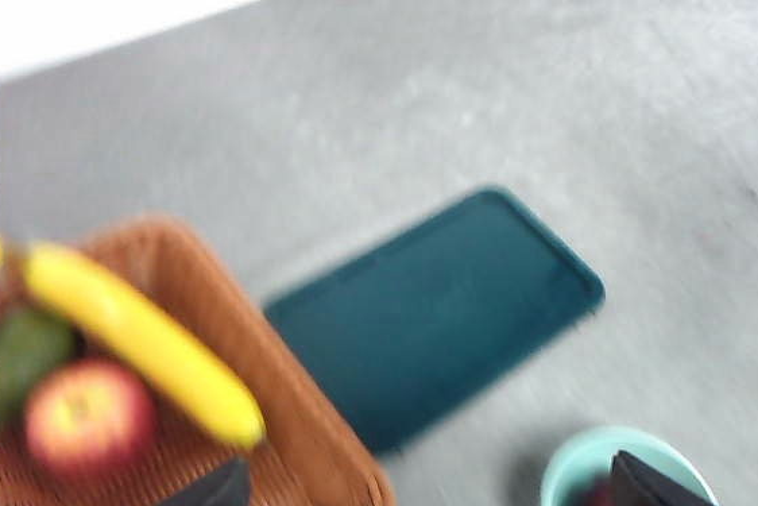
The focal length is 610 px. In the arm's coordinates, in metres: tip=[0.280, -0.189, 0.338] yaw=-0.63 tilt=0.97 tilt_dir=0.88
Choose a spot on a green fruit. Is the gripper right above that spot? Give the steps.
Green fruit: pixel (24, 356)
Spot straight below the gripper: below the picture
Gap right in the picture ≈ -0.233 m
Gap up in the picture ≈ 0.156 m
Picture right, in the arm's axes = (cos(yaw), sin(yaw)) = (cos(-0.63), sin(-0.63)) = (0.808, -0.589)
Picture up, in the arm's axes = (-sin(yaw), cos(yaw)) = (0.589, 0.808)
Move = gap right × picture right + gap up × picture up = -0.233 × (0.808, -0.589) + 0.156 × (0.589, 0.808) = (-0.096, 0.263) m
New position = tip + move = (0.280, -0.189) + (-0.096, 0.263) = (0.184, 0.074) m
Distance to move = √((-0.096)² + 0.263²) = 0.280 m
Lined up (within 0.02 m)? 0.280 ≥ 0.02, so no
